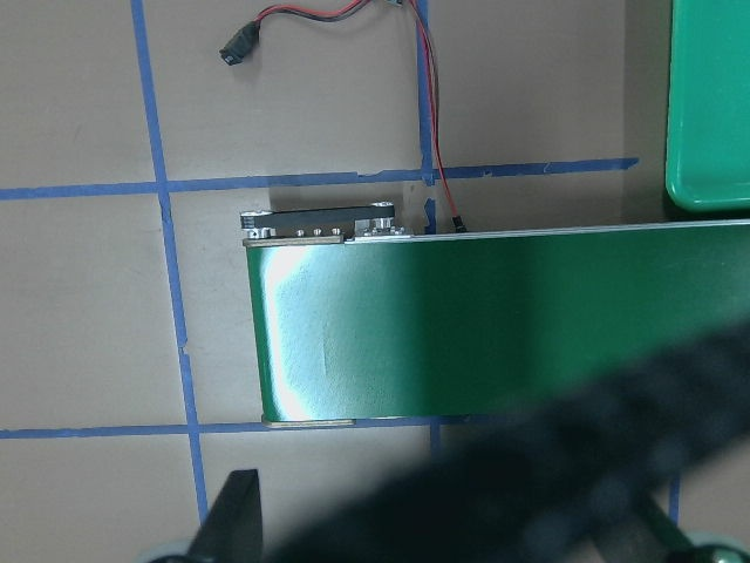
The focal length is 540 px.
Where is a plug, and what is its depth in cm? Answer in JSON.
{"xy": [240, 46], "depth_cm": 44.6}
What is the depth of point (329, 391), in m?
0.46
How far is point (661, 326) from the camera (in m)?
0.43
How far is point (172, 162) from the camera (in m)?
0.48
